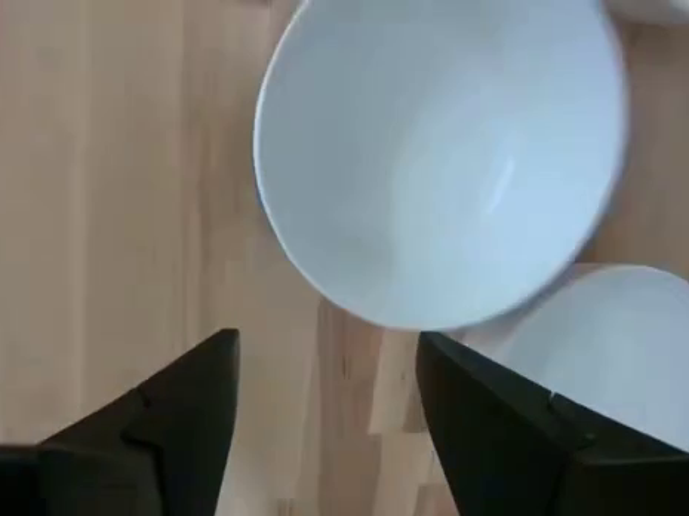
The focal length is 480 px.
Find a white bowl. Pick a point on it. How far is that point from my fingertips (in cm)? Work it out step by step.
Where the fingertips would meet: at (338, 354), depth ≈ 11.0 cm
White bowl: at (440, 120), depth ≈ 25.7 cm
Ahead = object depth - fingertip depth = 25.7 - 11.0 = 14.7 cm
Right of the fingertips ≈ 6.9 cm
Down from the fingertips ≈ -9.9 cm
Total distance = sqrt(ahead^2 + right^2 + down^2) = sqrt(14.7^2 + 6.9^2 + (-9.9)^2) = 19.0 cm
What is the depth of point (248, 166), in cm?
26.5
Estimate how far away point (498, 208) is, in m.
0.26
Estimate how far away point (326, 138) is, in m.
0.24
